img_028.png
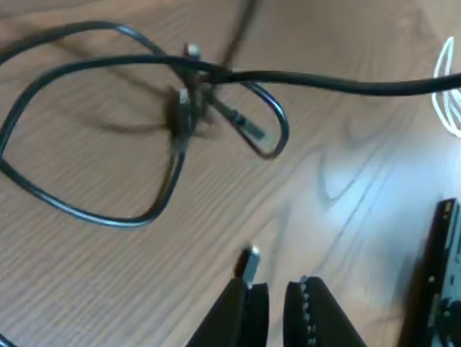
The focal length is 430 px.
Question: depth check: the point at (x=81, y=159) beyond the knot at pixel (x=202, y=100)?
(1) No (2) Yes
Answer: (1) No

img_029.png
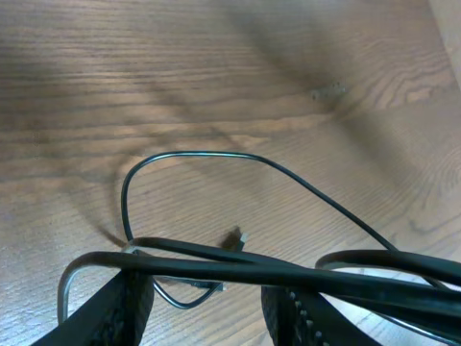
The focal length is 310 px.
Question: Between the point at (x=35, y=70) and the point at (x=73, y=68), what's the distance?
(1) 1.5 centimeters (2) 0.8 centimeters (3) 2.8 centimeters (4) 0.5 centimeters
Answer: (3) 2.8 centimeters

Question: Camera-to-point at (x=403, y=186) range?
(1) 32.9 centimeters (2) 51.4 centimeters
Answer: (2) 51.4 centimeters

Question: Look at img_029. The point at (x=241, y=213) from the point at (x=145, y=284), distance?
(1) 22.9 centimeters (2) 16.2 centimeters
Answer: (1) 22.9 centimeters

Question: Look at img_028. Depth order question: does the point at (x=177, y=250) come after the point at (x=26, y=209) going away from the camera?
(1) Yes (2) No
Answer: (1) Yes

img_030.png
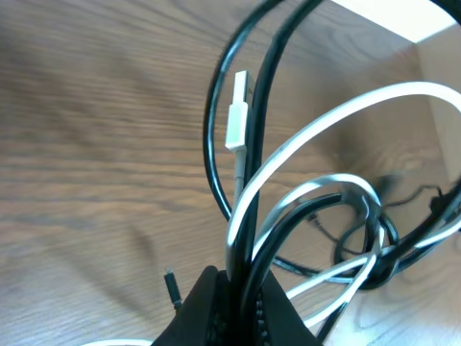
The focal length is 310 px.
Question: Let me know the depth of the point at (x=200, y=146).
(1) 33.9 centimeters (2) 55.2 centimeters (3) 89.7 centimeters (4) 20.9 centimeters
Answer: (1) 33.9 centimeters

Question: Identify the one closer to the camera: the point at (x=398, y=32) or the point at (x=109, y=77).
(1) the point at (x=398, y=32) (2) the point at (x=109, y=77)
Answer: (2) the point at (x=109, y=77)

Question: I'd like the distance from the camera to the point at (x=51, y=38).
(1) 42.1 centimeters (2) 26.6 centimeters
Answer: (2) 26.6 centimeters

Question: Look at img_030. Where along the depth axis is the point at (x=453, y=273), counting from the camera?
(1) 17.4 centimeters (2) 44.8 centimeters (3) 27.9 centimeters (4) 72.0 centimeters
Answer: (4) 72.0 centimeters

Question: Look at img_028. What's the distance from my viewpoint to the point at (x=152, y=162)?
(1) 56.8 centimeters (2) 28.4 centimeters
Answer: (2) 28.4 centimeters

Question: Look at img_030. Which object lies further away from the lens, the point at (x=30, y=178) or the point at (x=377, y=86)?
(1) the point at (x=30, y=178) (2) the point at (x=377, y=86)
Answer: (2) the point at (x=377, y=86)

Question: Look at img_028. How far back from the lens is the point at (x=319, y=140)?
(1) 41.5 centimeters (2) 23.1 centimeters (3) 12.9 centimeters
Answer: (1) 41.5 centimeters

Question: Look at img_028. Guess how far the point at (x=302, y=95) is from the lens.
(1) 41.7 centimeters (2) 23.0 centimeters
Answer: (1) 41.7 centimeters

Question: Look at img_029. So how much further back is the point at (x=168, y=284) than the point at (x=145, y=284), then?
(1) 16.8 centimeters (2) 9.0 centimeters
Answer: (1) 16.8 centimeters

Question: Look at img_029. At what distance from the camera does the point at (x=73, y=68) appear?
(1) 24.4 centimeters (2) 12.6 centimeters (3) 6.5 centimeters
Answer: (1) 24.4 centimeters

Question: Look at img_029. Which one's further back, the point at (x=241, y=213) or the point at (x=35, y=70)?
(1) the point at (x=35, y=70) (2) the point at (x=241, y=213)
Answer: (2) the point at (x=241, y=213)

